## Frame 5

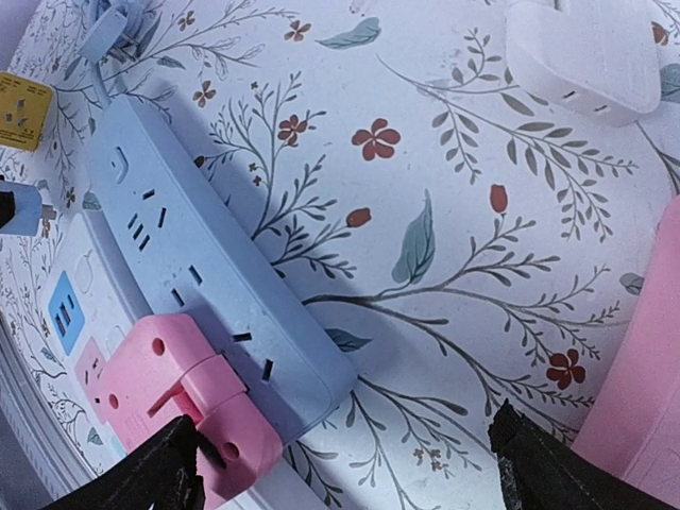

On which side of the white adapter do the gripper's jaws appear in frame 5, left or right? left
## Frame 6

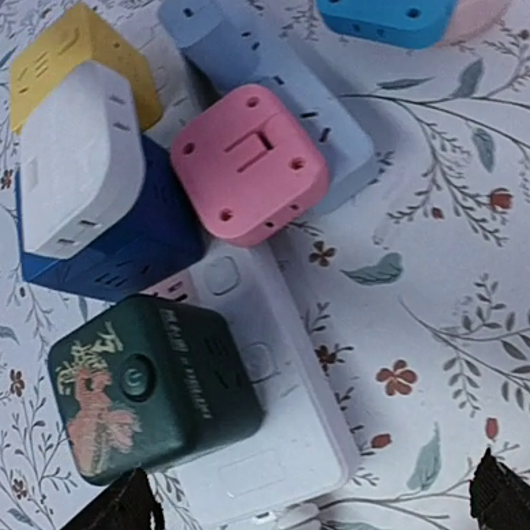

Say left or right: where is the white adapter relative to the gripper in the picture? left
